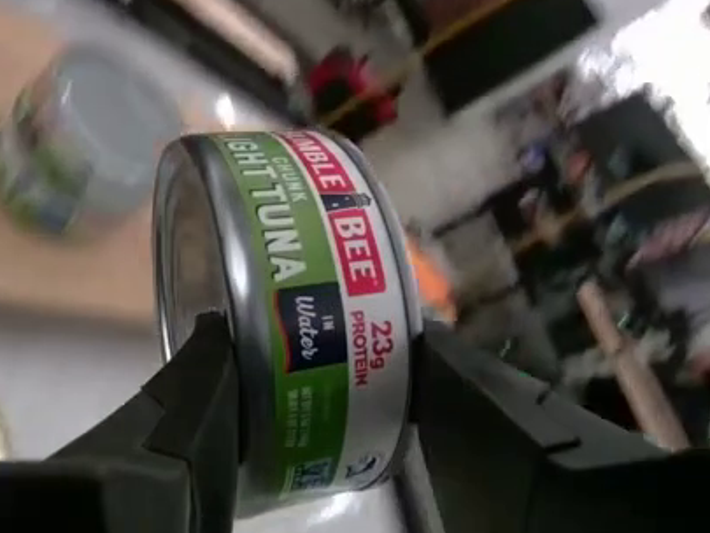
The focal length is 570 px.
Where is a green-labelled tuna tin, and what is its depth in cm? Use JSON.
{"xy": [277, 237], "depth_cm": 9.6}
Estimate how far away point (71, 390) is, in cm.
31.8
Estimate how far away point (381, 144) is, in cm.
382.1
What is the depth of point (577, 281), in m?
3.010
